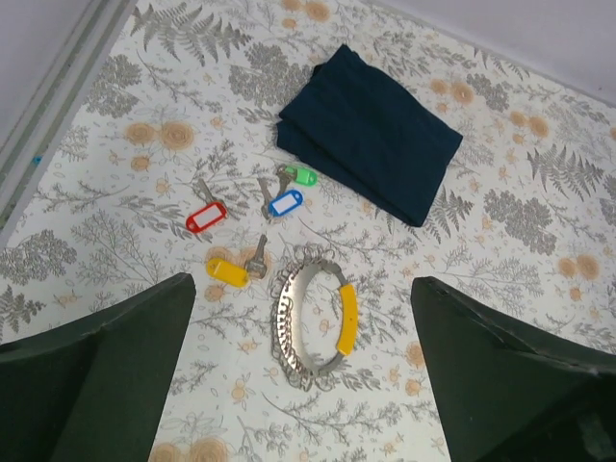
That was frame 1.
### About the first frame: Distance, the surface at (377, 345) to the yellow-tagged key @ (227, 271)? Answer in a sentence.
From the surface at (377, 345) to the yellow-tagged key @ (227, 271) it is 7.6 in.

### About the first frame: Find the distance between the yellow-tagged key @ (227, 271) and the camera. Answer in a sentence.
Measured from the camera, the yellow-tagged key @ (227, 271) is 16.3 in away.

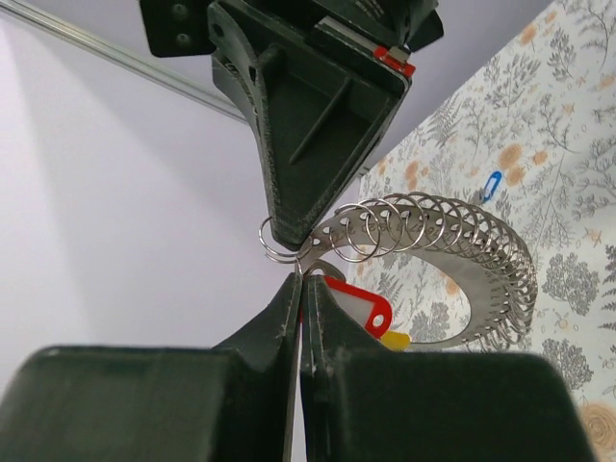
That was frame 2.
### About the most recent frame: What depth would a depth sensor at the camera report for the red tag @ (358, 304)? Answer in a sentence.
The camera sees the red tag @ (358, 304) at a depth of 6.2 in.

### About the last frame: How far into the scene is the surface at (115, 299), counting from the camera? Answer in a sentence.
The surface at (115, 299) sits 27.5 in from the camera.

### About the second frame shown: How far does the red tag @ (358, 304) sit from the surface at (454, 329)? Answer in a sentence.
The red tag @ (358, 304) lies at a distance from the surface at (454, 329) of about 16.5 in.

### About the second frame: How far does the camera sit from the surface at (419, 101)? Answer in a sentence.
In camera coordinates, the surface at (419, 101) has a depth of 32.7 in.

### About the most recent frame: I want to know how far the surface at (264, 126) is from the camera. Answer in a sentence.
The range from the camera to the surface at (264, 126) is 6.4 in.

